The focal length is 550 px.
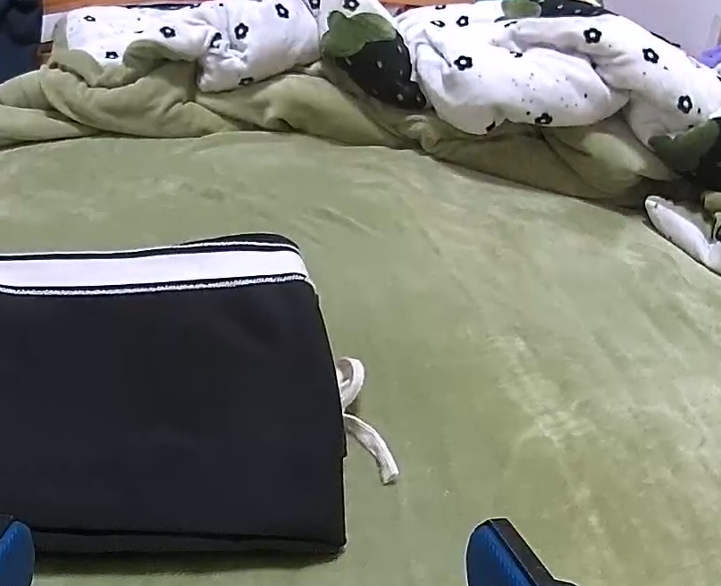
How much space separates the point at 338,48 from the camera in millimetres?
792

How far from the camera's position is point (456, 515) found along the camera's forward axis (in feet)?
1.047

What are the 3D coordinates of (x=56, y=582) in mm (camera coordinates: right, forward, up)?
(-162, 235, -157)

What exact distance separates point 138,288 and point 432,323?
24.9 centimetres

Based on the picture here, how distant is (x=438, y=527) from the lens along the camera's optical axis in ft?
1.018

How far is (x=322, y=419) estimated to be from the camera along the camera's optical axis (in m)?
0.320

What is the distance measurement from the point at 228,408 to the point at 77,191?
0.480 m

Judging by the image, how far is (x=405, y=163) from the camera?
0.795m

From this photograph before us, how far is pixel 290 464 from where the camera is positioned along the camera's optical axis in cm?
29.5

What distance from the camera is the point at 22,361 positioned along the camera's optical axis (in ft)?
1.062

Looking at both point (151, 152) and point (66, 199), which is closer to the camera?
point (66, 199)

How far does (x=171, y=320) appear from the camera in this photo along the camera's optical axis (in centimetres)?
36.5

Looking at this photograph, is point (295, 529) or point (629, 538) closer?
point (295, 529)

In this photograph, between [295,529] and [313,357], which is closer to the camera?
[295,529]

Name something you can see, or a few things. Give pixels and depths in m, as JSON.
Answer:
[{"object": "crumpled white flowered quilt", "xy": [552, 73], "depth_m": 0.700}, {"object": "white drawstring", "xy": [371, 439], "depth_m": 0.356}]

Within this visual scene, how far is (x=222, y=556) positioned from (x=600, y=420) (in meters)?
0.307

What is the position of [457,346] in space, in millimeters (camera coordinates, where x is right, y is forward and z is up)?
(83, 462, -43)

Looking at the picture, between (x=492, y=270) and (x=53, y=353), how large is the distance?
43.0 cm
